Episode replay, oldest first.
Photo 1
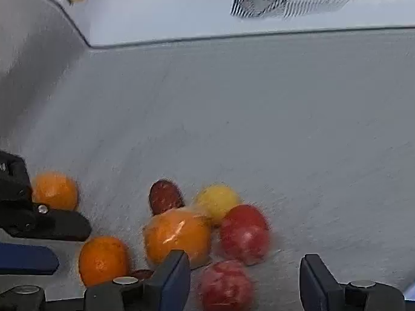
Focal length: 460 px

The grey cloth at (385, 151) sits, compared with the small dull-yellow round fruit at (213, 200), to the right in the photo.
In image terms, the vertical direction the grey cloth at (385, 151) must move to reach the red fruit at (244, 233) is down.
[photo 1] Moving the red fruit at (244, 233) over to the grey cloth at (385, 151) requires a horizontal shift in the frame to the right.
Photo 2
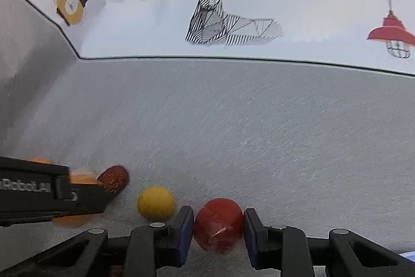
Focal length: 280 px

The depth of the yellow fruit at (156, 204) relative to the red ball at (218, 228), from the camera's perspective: farther.
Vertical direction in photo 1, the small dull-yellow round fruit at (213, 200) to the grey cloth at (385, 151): up.
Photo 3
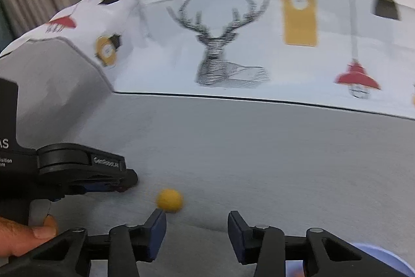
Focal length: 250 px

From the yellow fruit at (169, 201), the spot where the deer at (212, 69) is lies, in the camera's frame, 5.6cm to the right, 19.9cm up and 15.4cm forward.
